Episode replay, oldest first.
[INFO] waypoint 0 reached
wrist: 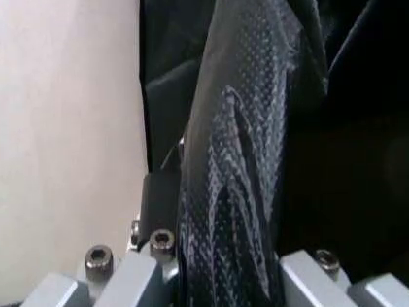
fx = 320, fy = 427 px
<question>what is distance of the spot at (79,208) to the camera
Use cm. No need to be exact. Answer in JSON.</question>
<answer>{"value_cm": 41}</answer>
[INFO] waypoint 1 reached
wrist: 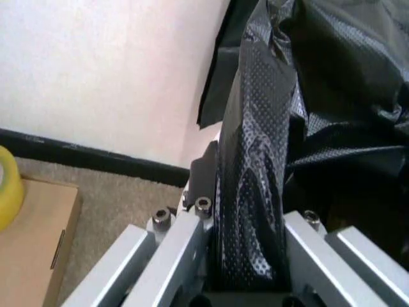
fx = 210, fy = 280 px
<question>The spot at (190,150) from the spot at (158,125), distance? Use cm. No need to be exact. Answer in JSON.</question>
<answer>{"value_cm": 9}</answer>
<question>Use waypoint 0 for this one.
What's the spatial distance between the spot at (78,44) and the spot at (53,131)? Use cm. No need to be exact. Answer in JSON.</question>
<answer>{"value_cm": 8}</answer>
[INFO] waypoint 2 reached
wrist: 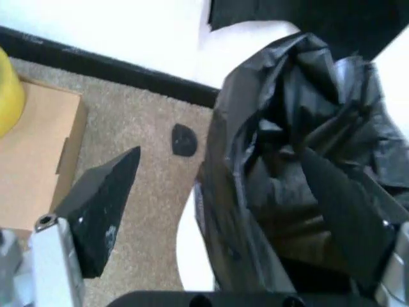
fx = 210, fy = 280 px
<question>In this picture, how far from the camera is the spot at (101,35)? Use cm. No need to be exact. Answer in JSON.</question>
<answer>{"value_cm": 39}</answer>
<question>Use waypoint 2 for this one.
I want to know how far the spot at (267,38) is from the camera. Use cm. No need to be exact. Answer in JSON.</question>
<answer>{"value_cm": 38}</answer>
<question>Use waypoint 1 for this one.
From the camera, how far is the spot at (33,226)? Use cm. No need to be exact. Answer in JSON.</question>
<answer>{"value_cm": 33}</answer>
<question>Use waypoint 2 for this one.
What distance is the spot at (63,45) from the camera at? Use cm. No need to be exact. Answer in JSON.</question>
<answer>{"value_cm": 40}</answer>
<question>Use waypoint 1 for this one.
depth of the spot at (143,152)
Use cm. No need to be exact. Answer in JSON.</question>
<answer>{"value_cm": 48}</answer>
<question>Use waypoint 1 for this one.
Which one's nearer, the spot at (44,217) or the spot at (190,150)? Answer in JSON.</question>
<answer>{"value": "spot at (44,217)"}</answer>
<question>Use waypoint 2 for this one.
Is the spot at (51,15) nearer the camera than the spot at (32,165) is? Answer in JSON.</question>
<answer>{"value": false}</answer>
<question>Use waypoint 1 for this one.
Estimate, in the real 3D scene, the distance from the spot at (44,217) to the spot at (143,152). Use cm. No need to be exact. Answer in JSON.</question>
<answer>{"value_cm": 20}</answer>
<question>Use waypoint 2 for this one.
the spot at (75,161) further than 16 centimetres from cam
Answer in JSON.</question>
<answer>{"value": true}</answer>
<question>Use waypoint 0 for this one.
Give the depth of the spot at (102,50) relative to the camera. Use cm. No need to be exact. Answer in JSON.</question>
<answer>{"value_cm": 34}</answer>
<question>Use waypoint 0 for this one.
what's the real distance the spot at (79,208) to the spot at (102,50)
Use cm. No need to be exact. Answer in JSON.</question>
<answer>{"value_cm": 17}</answer>
